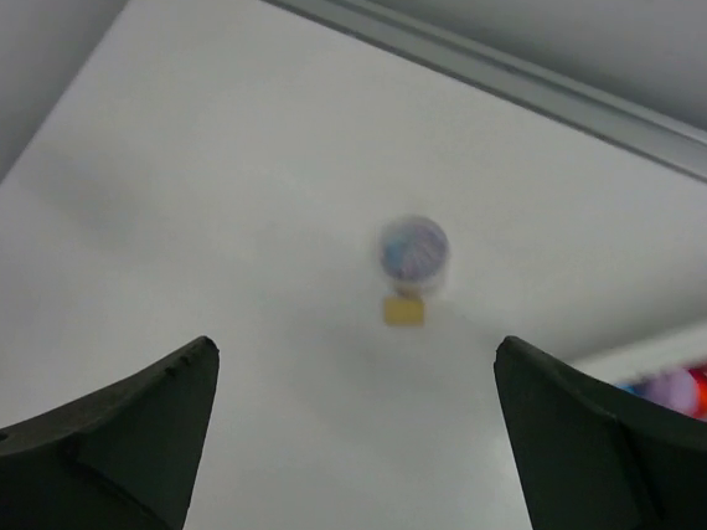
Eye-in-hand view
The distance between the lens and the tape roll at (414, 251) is 404mm.
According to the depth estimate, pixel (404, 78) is 492mm from the camera.
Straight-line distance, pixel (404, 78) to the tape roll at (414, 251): 197mm.
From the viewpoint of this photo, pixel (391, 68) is 498mm away.
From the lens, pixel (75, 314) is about 521mm away.
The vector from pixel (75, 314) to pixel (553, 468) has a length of 538mm.
